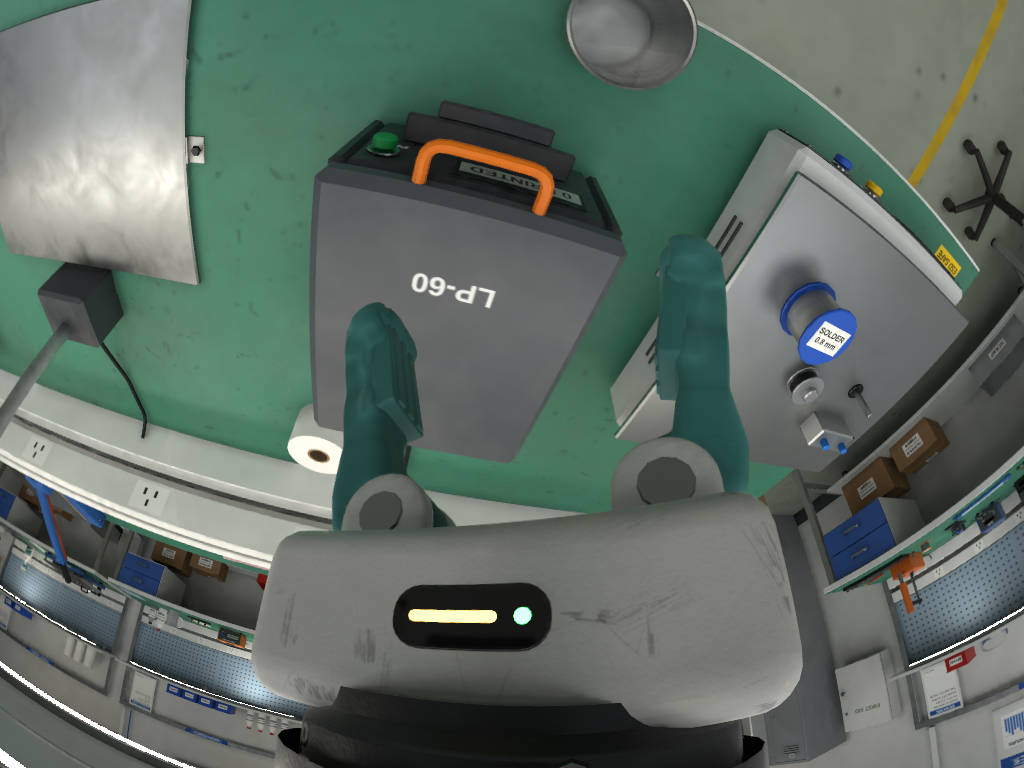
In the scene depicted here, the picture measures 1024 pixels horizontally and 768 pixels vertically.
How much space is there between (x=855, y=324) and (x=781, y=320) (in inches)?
2.64

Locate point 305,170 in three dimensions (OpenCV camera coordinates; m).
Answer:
(-0.181, -0.187, 0.322)

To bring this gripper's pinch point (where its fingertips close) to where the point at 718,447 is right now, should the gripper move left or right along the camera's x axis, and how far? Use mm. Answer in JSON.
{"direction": "right", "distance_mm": 30}

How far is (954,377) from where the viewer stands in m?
1.40

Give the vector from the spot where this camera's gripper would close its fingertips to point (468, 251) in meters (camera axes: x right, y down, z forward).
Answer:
(-0.029, -0.052, 0.123)

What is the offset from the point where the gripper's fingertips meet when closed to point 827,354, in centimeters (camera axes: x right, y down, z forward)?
(26.1, 0.0, 18.1)

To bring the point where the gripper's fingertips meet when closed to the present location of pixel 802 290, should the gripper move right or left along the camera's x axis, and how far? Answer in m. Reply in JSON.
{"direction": "right", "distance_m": 0.234}

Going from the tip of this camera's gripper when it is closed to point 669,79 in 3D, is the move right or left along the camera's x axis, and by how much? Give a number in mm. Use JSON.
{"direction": "right", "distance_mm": 91}

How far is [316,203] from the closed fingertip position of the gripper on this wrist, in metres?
0.17

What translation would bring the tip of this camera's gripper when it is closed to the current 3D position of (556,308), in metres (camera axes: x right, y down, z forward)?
(0.024, -0.023, 0.153)

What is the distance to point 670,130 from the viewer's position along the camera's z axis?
0.30 meters

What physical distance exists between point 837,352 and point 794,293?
0.07 metres

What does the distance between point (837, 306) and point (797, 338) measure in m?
0.04

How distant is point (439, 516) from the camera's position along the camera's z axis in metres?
0.08

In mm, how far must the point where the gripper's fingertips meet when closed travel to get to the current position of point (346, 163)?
182

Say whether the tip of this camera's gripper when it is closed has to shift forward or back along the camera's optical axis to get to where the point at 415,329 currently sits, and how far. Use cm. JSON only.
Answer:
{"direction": "forward", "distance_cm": 16.5}

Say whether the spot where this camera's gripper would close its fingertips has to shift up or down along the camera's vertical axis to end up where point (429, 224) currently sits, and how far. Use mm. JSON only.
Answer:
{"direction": "up", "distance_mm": 64}

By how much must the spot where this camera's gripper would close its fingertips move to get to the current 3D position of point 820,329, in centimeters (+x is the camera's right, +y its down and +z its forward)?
(23.7, -1.8, 16.1)

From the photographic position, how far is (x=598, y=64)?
263 millimetres

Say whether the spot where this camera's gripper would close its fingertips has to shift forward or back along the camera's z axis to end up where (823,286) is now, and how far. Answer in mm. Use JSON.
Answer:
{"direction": "forward", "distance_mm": 174}
